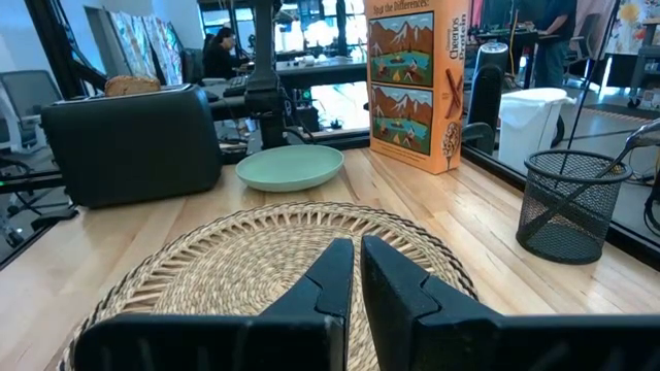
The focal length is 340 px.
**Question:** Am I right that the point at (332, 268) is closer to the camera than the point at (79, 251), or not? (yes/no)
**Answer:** Yes

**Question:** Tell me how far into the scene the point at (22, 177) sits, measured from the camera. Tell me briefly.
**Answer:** Roughly 70.6 cm from the viewpoint.

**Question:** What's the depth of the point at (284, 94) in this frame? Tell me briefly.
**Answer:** 70.4 cm, roughly.

